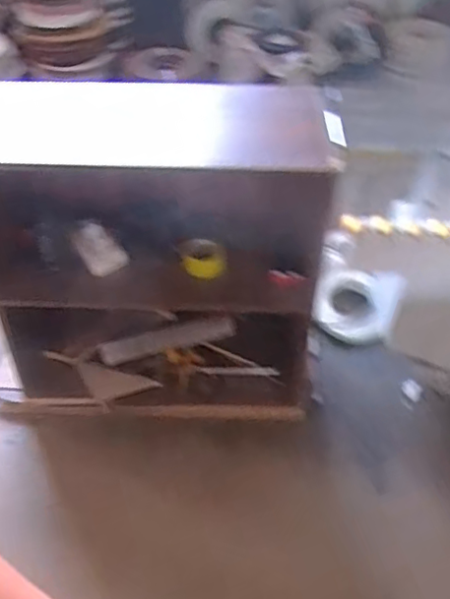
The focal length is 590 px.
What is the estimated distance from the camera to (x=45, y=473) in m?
1.725

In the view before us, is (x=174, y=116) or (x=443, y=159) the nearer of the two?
(x=443, y=159)

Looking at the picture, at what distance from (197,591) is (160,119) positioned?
1.206 m

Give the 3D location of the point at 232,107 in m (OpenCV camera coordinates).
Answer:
(0.019, -0.485, 1.451)

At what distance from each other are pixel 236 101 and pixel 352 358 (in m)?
0.904

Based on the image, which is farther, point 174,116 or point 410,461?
point 410,461

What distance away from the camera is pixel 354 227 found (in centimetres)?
102.7

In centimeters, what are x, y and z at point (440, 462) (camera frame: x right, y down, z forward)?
(58.6, 43.7, 172.4)

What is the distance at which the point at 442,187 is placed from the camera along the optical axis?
1.312 metres

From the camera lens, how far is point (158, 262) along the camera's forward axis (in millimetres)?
1542

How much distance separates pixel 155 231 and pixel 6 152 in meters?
0.463

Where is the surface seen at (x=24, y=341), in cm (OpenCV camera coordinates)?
(-57.3, 11.7, 169.4)

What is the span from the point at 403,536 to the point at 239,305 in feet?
2.410

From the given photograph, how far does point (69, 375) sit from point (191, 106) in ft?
2.760

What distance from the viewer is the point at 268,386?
5.800 feet

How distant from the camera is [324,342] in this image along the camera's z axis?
194.2 cm

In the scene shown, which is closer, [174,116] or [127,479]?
[174,116]

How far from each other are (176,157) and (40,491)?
997 mm

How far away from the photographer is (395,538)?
164.6 cm

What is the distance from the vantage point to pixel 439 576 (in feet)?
5.204

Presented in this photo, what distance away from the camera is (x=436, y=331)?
71.06 inches

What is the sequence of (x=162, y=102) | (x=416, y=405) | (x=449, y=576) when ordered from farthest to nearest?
(x=416, y=405) → (x=449, y=576) → (x=162, y=102)

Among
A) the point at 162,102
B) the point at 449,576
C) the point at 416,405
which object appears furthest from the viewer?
the point at 416,405
